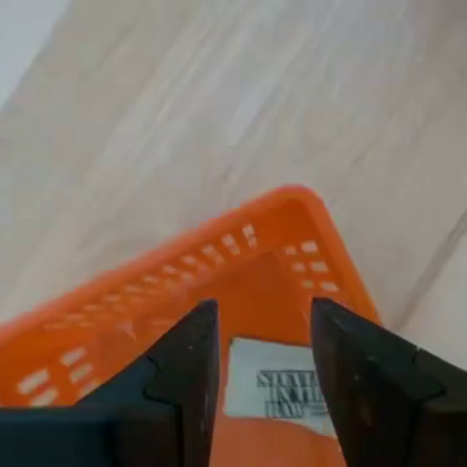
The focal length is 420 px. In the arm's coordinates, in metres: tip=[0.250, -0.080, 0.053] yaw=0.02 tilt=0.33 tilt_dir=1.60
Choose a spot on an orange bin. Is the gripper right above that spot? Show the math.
Orange bin: at (261, 260)
Where the gripper would land: (249, 282)
Gap right in the image ≈ 0.005 m
Gap up in the image ≈ 0.009 m
Image right, in the arm's axes = (cos(yaw), sin(yaw)) = (cos(0.02), sin(0.02)) = (1.000, 0.020)
Image up, in the arm's axes = (-sin(yaw), cos(yaw)) = (-0.020, 1.000)
Move = gap right × image right + gap up × image up = 0.005 × (1.000, 0.020) + 0.009 × (-0.020, 1.000) = (0.005, 0.009) m
Goal = tip + move = (0.250, -0.080) + (0.005, 0.009) = (0.255, -0.071) m
Distance to move = √(0.005² + 0.009²) = 0.010 m
Lined up (within 0.02 m)? 0.010 < 0.02, so yes
